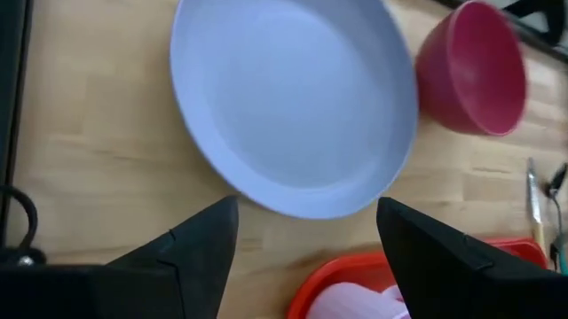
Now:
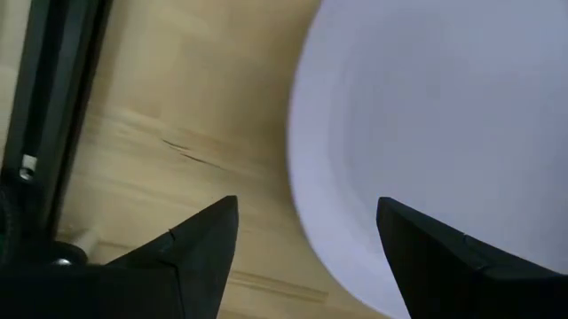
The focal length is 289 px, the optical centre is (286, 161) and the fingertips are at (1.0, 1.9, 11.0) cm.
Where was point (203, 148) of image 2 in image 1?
[123, 149]
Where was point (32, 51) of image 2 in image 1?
out of view
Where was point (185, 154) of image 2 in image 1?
[111, 156]
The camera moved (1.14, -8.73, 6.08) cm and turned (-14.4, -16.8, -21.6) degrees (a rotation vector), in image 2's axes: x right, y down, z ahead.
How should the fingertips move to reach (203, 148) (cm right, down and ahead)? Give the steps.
Same point in image 1: (123, 149)
Lens distortion: small
With the camera's turn undone = (123, 149) rotated by (14.4, 16.8, 21.6) degrees = (241, 38)
Shift in y = 38 - 148 = -110 px
Pixels from centre = 38 - 161 = -123 px
Depth = (focal length * move down - pixels from centre * move ahead) / shift = (289 * (-8.73) - (-123) * 6.08) / (-110) = (-2522.97 - (-747.84)) / (-110) = -1775.13 / (-110) = 16.1 cm
Right of the camera = (x - centre x) * depth / focal length = (203 - 286) * 16.1 / 289 = -4.6 cm
Down from the camera = (y - centre y) * depth / focal length = (148 - 161) * 16.1 / 289 = -0.7 cm
Offset = (right, down, depth) - fingertips = (-4.6, -0.7, 16.1) - (1.0, 1.9, 11.0) = (-5.6, -2.6, 5.1) cm
Between the fingers? no
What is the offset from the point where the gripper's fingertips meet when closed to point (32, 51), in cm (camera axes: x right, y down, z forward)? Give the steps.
Same point in image 1: out of view, so can't triangulate
Depth by eye: about 11.9 cm
Right of the camera: about -10.6 cm
Down from the camera: about -4.6 cm
Offset = (right, down, depth) - fingertips = (-10.6, -4.6, 11.9) - (1.0, 1.9, 11.0) = (-11.6, -6.5, 0.9) cm
Between the fingers? no
